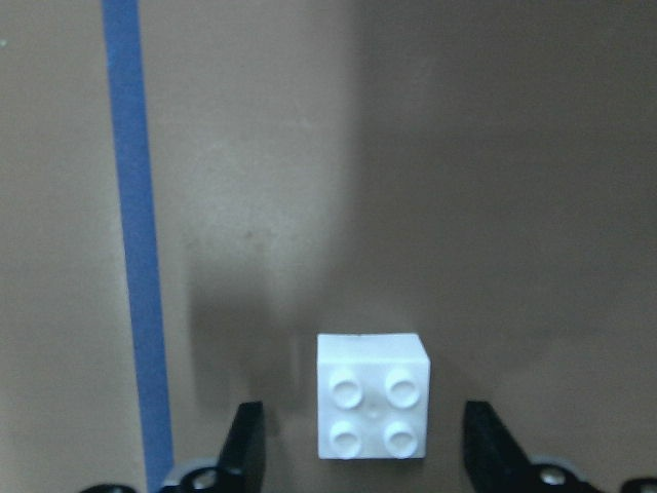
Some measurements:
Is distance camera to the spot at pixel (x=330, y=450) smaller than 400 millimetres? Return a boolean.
True
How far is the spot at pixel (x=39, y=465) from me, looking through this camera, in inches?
Around 6.5 inches.
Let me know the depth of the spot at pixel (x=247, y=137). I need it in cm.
Around 14.2 centimetres.
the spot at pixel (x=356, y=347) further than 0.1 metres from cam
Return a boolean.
True
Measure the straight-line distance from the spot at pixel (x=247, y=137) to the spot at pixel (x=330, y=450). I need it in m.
Around 0.097 metres.
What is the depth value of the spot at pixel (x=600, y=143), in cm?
Around 14.3 centimetres.
